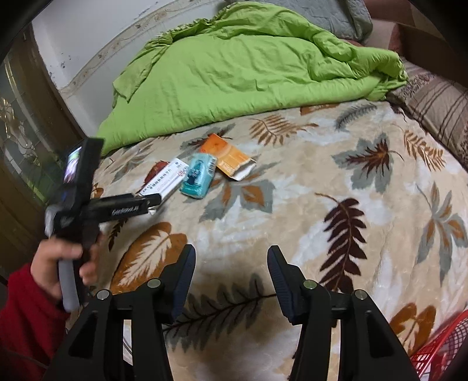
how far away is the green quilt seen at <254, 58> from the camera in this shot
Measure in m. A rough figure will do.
Its depth is about 0.44 m.

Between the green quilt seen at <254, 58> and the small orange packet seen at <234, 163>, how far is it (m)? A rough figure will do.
Estimated: 0.43 m.

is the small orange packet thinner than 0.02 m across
No.

